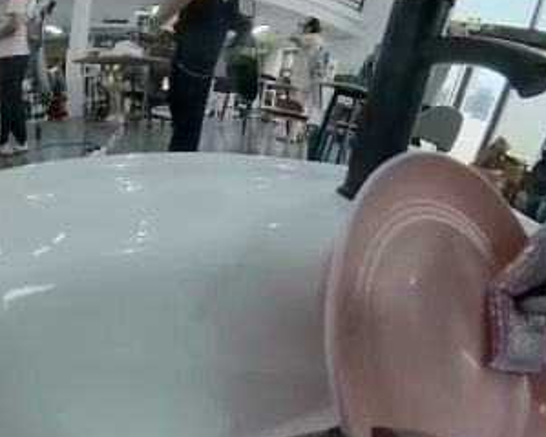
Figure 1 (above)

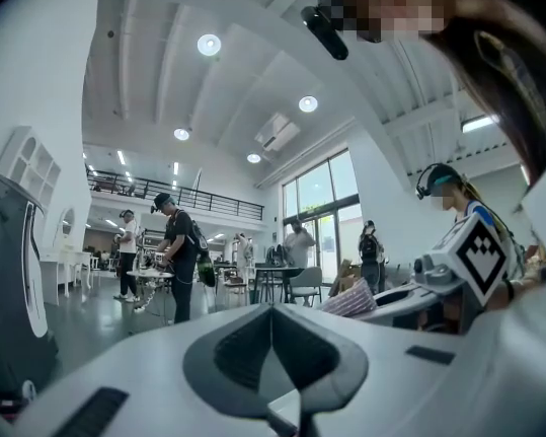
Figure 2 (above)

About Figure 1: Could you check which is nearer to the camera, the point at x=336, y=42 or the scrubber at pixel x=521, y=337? The scrubber at pixel x=521, y=337 is nearer.
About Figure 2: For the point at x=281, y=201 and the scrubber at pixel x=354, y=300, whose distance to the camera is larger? The point at x=281, y=201, by depth.
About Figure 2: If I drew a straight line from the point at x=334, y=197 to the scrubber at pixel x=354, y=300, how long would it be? Looks like 4.91 m.
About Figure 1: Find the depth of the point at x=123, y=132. 3.12 m.
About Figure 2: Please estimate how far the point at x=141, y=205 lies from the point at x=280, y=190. Around 5.26 m, point to point.
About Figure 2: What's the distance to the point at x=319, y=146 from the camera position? The depth is 4.63 m.
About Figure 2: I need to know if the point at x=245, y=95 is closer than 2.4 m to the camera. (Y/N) N.
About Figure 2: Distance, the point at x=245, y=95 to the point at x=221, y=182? Approximately 3.50 m.
